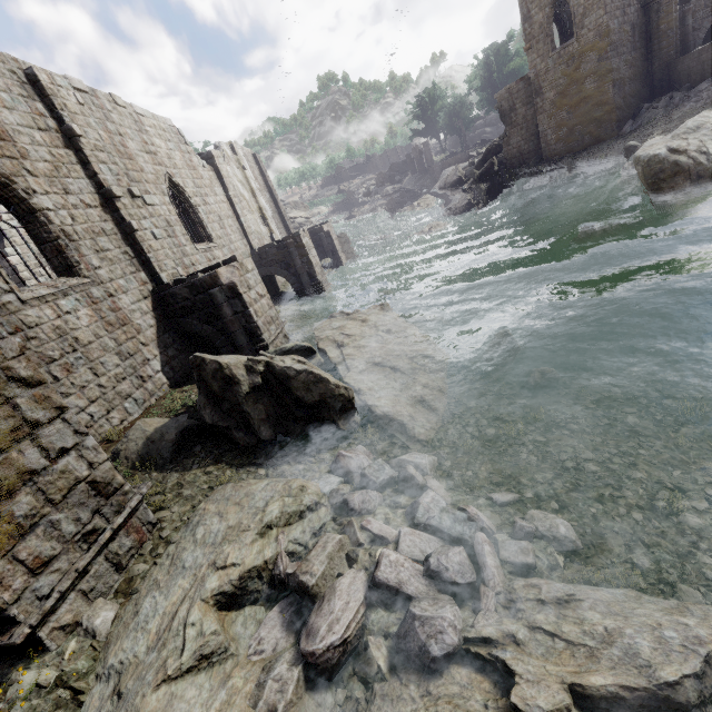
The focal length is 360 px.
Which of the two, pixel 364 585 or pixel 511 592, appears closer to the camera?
pixel 511 592

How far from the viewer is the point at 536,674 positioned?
3.27m

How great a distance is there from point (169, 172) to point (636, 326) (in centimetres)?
1822

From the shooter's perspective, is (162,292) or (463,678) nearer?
(463,678)

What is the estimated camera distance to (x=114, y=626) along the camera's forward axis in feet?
15.9

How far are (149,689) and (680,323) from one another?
12719 mm

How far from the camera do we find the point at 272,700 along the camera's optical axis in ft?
12.1

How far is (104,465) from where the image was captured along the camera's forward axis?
5.68 m

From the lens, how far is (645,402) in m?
7.15

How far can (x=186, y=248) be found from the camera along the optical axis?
48.4ft

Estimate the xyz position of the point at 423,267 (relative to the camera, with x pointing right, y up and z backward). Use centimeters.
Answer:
(418, 549, -2209)

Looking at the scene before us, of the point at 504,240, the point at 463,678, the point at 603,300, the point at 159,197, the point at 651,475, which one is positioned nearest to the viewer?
the point at 463,678

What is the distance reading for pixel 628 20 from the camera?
2341cm

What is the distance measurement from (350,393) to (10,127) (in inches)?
424

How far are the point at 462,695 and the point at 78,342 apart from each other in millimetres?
10288

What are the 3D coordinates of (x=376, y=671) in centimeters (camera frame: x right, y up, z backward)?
(23, -351, -396)

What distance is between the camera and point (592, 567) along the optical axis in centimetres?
464

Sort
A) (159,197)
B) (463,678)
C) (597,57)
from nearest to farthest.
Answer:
(463,678) < (159,197) < (597,57)

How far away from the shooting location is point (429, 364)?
32.2ft

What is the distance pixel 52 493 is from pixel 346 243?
30616mm

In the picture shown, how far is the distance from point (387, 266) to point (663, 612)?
23.1 metres

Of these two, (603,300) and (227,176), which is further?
(227,176)

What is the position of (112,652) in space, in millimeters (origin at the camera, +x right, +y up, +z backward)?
(-3059, -3731, -4480)
